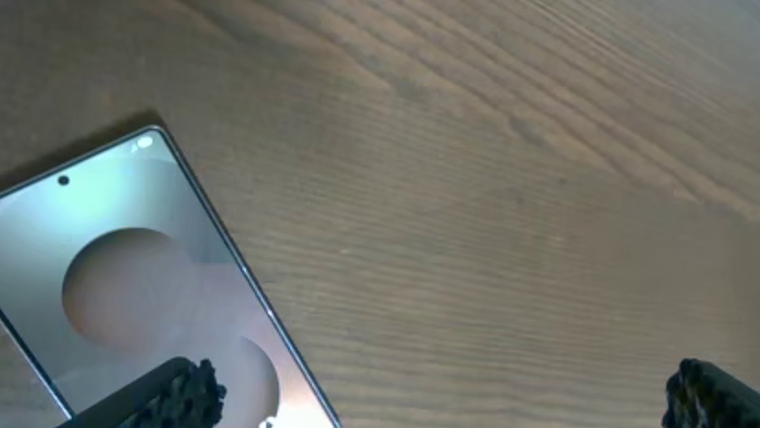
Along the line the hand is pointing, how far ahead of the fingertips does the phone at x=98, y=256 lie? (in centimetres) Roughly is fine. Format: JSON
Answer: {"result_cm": 11}
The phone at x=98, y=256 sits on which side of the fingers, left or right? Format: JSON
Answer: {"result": "left"}
